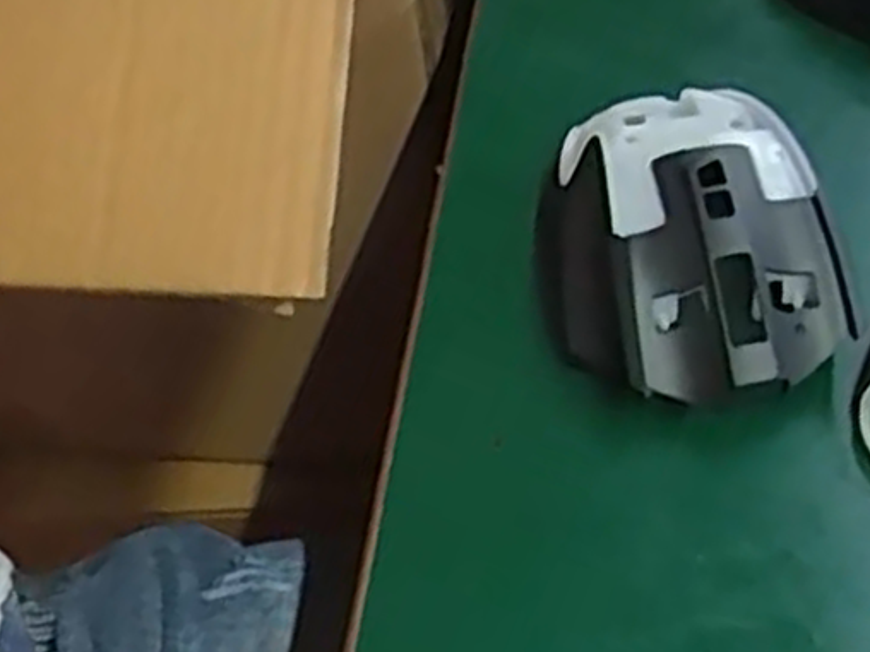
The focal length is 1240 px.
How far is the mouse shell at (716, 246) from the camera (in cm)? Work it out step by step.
Edge pixels: (536, 252), (840, 252)
Actual span ≈ 7.9 cm
Span in pixels = 840 − 536 = 304 px
Distance = focal length × actual span / span in pixels = 1240 × 7.9 / 304 = 32.2 cm
